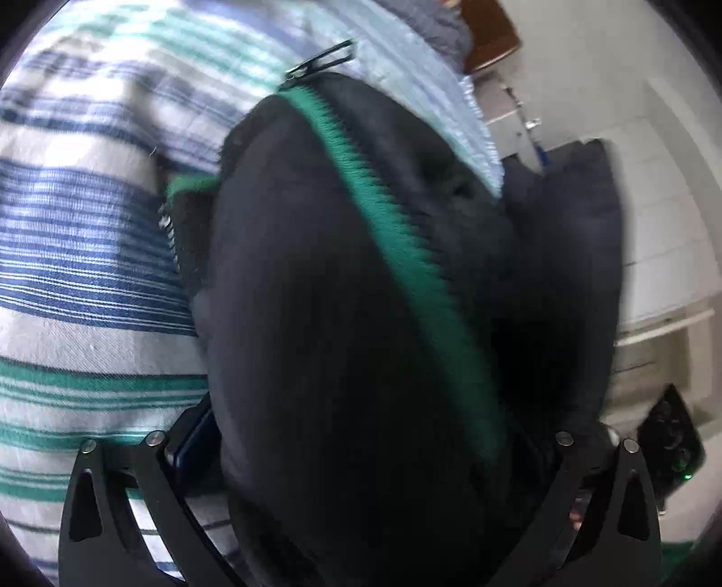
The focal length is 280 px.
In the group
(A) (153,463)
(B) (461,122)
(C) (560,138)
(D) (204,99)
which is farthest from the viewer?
(C) (560,138)

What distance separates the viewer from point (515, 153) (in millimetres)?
1711

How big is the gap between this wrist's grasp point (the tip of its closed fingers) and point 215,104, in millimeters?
156

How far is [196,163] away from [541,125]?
290.0cm

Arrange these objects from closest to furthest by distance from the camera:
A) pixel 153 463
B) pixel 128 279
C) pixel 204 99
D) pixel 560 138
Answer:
pixel 153 463
pixel 128 279
pixel 204 99
pixel 560 138

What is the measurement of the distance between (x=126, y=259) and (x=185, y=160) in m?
0.052

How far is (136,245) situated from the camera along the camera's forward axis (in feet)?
0.259

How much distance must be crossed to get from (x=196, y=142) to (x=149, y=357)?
95 millimetres

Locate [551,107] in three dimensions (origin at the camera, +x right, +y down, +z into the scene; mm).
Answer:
(1680, -1682, 1562)

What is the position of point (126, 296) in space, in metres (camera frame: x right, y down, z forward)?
(-0.083, -0.001, 0.074)

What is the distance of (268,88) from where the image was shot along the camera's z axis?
0.430 feet

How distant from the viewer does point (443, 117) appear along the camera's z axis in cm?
50.2

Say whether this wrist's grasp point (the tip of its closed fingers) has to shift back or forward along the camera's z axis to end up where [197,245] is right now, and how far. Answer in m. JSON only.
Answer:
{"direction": "back", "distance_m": 0.040}

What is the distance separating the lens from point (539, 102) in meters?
1.557

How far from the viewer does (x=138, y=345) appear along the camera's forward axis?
7.5cm

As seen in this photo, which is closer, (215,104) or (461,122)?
(215,104)

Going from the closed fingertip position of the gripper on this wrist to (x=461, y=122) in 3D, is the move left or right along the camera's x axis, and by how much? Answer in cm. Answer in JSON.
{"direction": "right", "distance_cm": 30.1}

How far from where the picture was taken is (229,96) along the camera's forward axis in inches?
4.30

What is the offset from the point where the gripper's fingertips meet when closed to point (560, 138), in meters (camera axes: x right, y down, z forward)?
(2.006, -1.641, 1.764)

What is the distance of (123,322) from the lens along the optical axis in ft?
0.235

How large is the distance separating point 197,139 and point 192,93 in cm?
3.1

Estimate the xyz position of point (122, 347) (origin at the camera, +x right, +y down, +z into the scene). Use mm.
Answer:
(-82, 17, 69)

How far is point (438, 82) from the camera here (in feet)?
2.242

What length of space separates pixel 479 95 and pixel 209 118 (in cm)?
218.8

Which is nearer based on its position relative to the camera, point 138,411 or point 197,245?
point 138,411

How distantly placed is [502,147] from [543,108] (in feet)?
2.490

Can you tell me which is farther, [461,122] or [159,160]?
[461,122]
